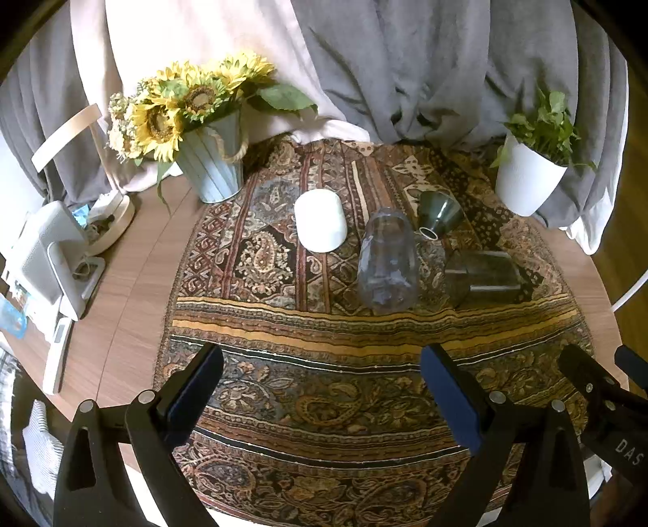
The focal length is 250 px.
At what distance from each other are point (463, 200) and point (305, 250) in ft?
1.059

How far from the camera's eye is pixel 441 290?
29.5cm

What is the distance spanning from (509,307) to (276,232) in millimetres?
366

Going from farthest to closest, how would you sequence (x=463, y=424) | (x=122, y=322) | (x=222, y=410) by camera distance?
(x=122, y=322)
(x=222, y=410)
(x=463, y=424)

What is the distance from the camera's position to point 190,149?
1.037ft

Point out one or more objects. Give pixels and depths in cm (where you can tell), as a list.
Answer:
- green plant (527, 178)
- white cup (321, 221): 30.5 cm
- clear glass (388, 264)
- smoky glass (484, 277)
- dark green cup (440, 215): 32.0 cm
- round wooden table (130, 292): 32.5 cm

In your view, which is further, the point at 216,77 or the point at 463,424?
the point at 216,77

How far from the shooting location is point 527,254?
0.327m

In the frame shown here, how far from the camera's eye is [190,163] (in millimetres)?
345

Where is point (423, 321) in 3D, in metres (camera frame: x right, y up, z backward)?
(0.121, -0.057, -0.277)

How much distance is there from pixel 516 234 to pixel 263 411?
49.2 centimetres

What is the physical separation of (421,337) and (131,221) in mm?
612

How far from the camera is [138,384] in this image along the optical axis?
0.238 metres

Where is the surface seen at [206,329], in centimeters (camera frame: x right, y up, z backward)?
(-14.4, -7.0, -28.4)

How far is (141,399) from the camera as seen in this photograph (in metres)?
0.061

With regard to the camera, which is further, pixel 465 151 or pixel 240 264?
pixel 465 151

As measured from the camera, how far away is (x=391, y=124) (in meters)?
0.424

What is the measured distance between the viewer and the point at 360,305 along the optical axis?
0.970 ft
